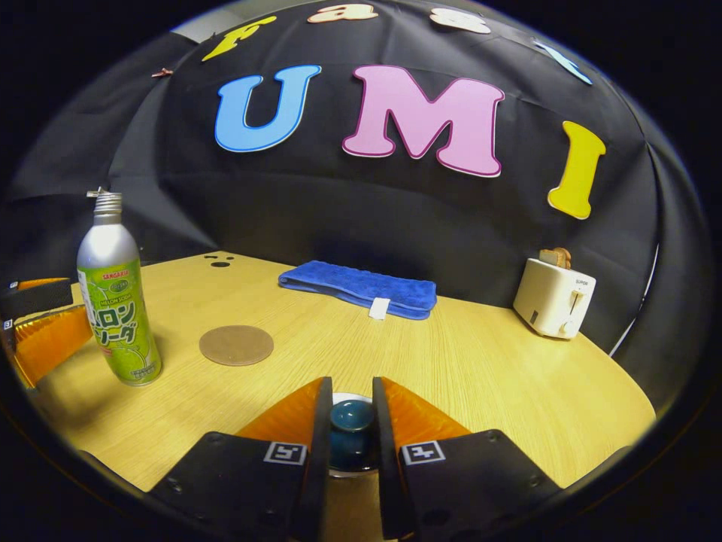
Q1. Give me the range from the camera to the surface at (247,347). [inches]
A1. 10.8 in

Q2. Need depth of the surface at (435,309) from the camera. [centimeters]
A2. 55.6 cm

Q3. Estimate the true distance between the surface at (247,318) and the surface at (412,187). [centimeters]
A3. 48.8 cm

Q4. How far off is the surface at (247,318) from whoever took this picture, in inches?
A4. 14.3 in

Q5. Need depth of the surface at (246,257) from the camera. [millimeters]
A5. 760 mm

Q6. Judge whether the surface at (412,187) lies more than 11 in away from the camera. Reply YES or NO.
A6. YES

